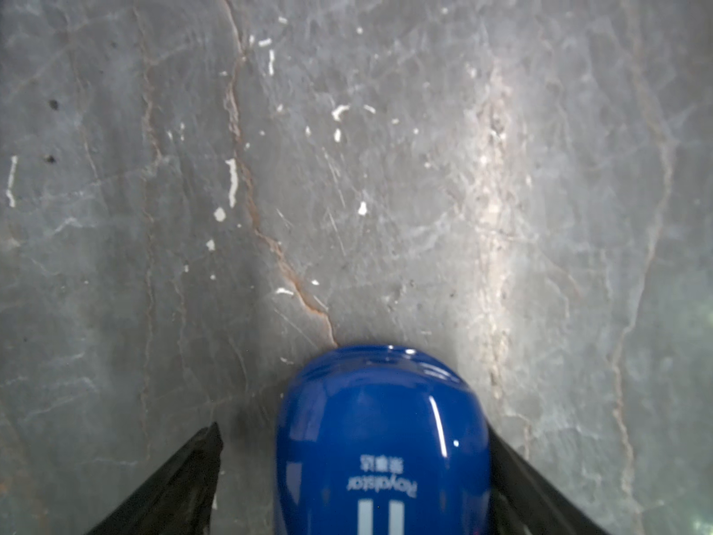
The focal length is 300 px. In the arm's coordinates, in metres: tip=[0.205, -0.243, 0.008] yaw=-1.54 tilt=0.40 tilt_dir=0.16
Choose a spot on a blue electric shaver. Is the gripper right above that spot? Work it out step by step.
Blue electric shaver: pixel (380, 440)
Where the gripper would land: (342, 439)
Error right in the image ≈ 0.010 m
Error up in the image ≈ 0.016 m
Image right, in the arm's axes = (cos(yaw), sin(yaw)) = (cos(-1.54), sin(-1.54)) = (0.031, -1.000)
Image up, in the arm's axes = (-sin(yaw), cos(yaw)) = (1.000, 0.031)
Move = error right * image right + error up * image up = 0.010 * (0.031, -1.000) + 0.016 * (1.000, 0.031) = (0.016, -0.010) m
Goal = tip + move = (0.205, -0.243) + (0.016, -0.010) = (0.221, -0.253) m
Distance to move = sqrt(0.016^2 + (-0.010)^2) = 0.019 m
Lined up (within 0.02 m)? 0.019 < 0.02, so yes
